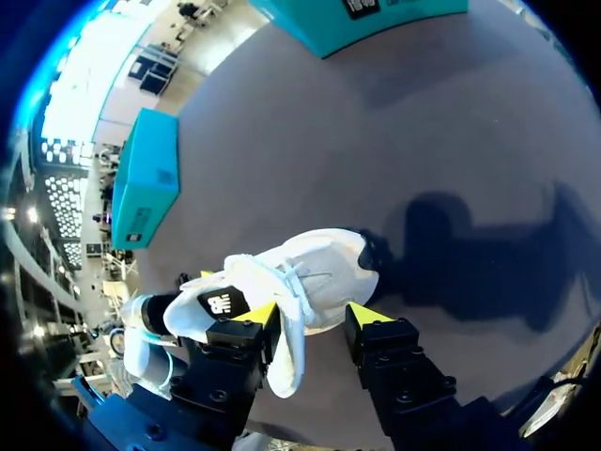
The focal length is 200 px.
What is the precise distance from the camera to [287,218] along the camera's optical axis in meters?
0.246

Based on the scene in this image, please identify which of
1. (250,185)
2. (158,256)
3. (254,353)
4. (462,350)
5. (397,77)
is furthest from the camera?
(158,256)

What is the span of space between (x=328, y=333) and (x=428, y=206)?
7.26 inches

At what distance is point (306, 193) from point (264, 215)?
2.74 inches

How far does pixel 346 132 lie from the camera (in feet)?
0.695

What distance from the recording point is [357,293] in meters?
0.154

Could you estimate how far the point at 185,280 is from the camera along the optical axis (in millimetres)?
281

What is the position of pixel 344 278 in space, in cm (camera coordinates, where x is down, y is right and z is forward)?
(3.8, 2.4, 15.4)

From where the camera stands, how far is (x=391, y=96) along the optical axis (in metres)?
0.185

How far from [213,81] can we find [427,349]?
2.275 feet

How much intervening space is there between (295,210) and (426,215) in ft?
0.496

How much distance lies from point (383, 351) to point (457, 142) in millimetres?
211

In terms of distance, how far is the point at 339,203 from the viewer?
0.710ft

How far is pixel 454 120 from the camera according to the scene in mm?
154

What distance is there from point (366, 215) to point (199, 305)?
27.0 centimetres

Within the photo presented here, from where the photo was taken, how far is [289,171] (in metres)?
0.246

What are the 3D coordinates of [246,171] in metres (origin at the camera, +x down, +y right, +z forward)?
(-0.091, -0.103, 0.281)

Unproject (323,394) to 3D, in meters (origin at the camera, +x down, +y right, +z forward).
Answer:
(0.240, 0.014, 0.218)

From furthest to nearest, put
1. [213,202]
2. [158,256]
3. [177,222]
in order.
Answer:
[158,256] → [177,222] → [213,202]

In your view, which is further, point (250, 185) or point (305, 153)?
point (250, 185)

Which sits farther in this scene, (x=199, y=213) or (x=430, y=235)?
(x=199, y=213)

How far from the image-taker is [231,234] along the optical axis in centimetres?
29.2

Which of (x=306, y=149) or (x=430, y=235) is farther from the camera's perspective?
(x=306, y=149)
